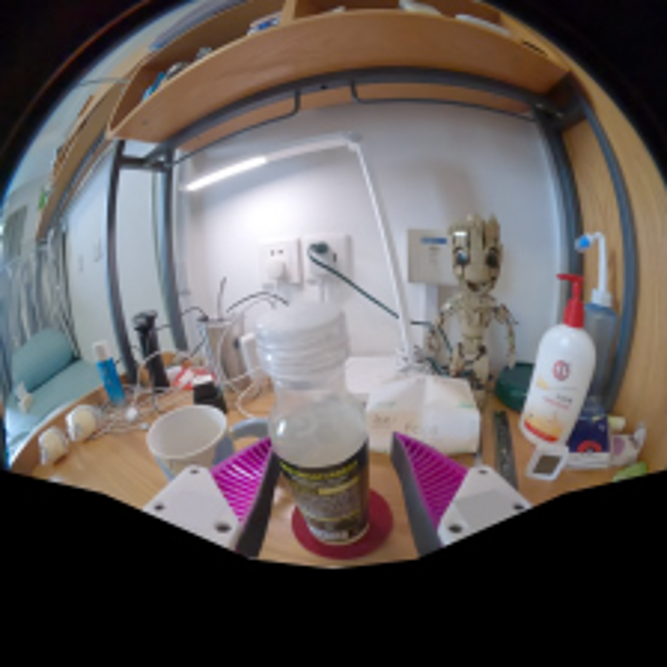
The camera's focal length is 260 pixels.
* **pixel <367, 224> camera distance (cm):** 42.0
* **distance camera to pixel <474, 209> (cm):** 36.2
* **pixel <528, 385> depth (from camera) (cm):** 30.0
